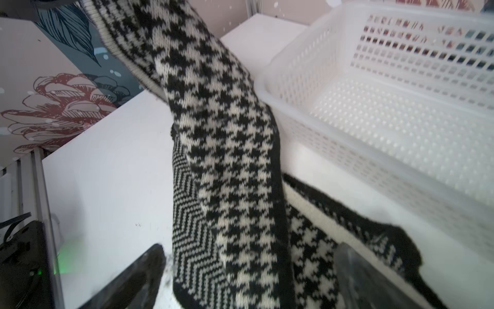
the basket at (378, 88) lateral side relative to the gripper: right
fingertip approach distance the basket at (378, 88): 28 centimetres
